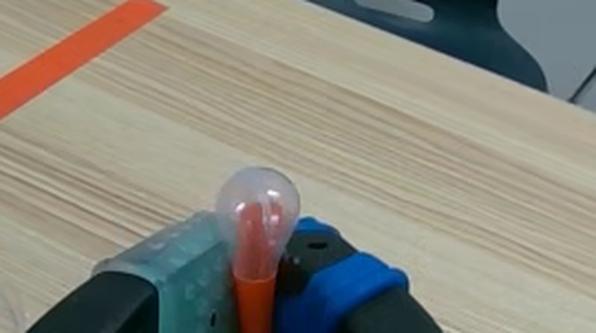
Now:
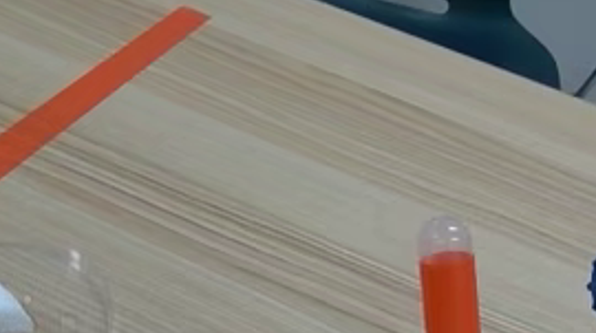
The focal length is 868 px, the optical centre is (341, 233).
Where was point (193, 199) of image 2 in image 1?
[132, 205]
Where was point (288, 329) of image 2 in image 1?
out of view
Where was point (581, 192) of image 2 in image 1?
[570, 204]
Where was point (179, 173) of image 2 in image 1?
[119, 175]
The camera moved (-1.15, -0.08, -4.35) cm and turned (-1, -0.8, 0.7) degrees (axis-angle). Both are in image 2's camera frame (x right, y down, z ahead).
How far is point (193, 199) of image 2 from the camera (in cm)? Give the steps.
Same point in image 1: (132, 205)
Lens distortion: small
Without the rotation = (132, 205) rotated by (1, 0.8, -0.7) degrees = (144, 192)
Parallax in x = 144 - 193 = -49 px
Pixels from centre = 144 - 341 = -197 px
Depth = (focal length * move right - pixels from centre * move ahead) / parallax = (868 * (-1.15) - (-197) * (-4.35)) / (-49) = (-998.2 - 856.95) / (-49) = -1855.15 / (-49) = 37.9 cm
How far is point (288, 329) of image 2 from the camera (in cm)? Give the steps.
Same point in image 1: out of view, so can't triangulate
Depth by eye ≈ 33.6 cm
